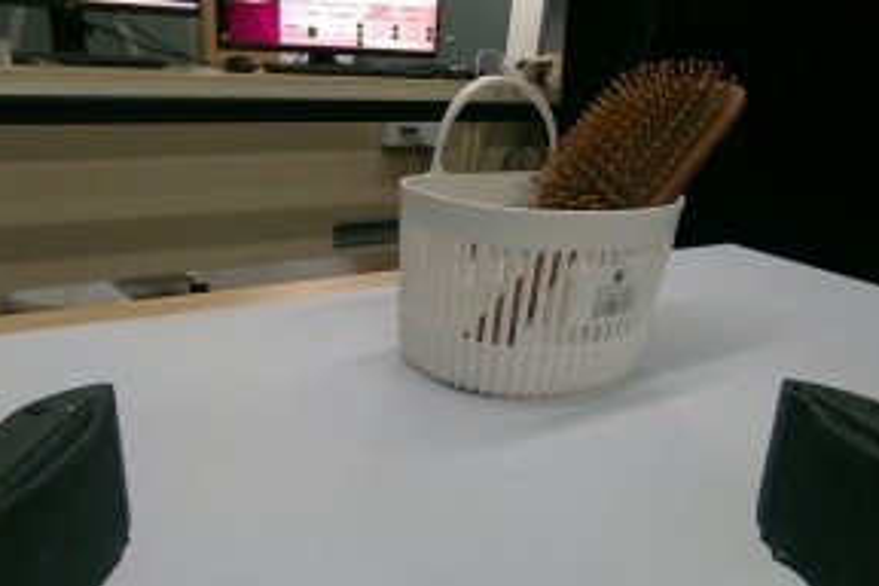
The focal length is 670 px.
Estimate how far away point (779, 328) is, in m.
0.470
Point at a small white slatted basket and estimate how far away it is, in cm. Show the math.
Location: (532, 288)
Edge pixels: (400, 205), (659, 277)
Size in the image = sqrt((659 - 400)^2 + (277 - 205)^2) = 269 px
Physical size ≈ 14.1 cm
Distance from the camera = focal length * physical size / size in the image = 670 * 14.1 / 269 = 35.1 cm
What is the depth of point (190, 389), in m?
0.350
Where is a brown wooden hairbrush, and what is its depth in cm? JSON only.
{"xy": [636, 138], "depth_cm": 38.1}
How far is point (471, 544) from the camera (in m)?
0.245
